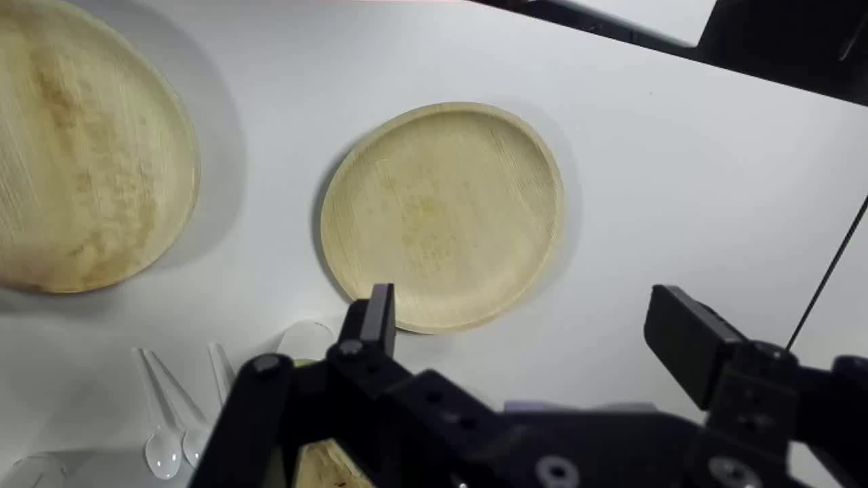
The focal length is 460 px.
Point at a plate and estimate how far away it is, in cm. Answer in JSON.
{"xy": [445, 216], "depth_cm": 48.8}
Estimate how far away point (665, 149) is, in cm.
50.6
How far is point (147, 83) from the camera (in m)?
0.392
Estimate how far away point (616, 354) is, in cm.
59.9
